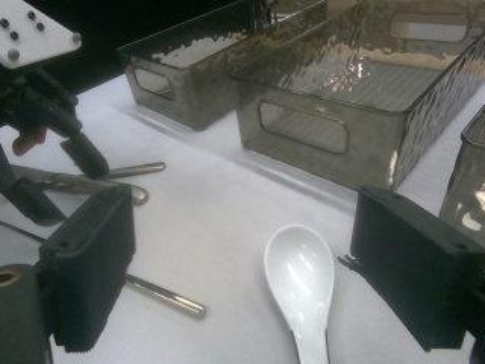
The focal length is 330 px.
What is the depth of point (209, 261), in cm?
23.8
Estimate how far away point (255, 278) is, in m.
0.221
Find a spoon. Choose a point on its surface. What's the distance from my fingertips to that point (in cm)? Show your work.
Where the fingertips would meet: at (239, 201), depth ≈ 11.2 cm
Spoon: at (299, 261), depth ≈ 21.5 cm
Forward = object depth - fingertip depth = 21.5 - 11.2 = 10.3 cm
Right of the fingertips ≈ 4.7 cm
Down from the fingertips ≈ 4.5 cm
Straight-line distance = √(forward² + right² + down²) = √(10.3² + 4.7² + 4.5²) = 12.2 cm
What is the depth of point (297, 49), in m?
0.353
